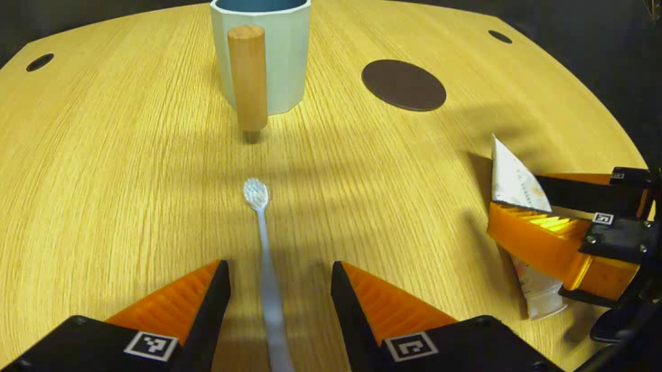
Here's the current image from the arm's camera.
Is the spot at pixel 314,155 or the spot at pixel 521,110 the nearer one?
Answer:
spot at pixel 314,155
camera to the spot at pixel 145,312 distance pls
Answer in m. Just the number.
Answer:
0.086
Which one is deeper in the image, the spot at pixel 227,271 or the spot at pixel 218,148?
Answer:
spot at pixel 218,148
